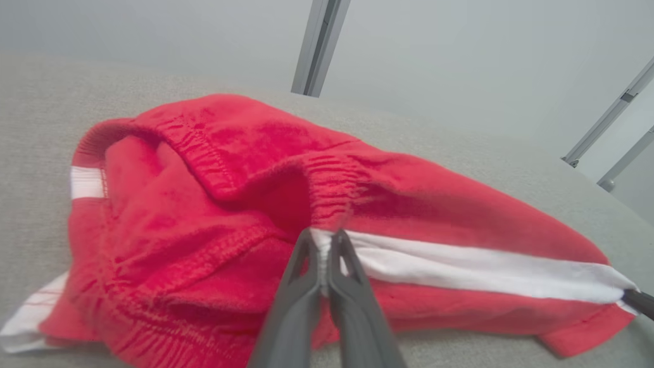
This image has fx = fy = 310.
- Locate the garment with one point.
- 240,195
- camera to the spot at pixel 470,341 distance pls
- Along the camera's viewing axis, the spot at pixel 470,341 is 0.168m out.
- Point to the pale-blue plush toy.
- I can't see the pale-blue plush toy here.
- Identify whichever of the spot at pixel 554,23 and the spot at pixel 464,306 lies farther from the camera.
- Ranking the spot at pixel 554,23 and the spot at pixel 464,306 by depth, the farther comes out as the spot at pixel 554,23.
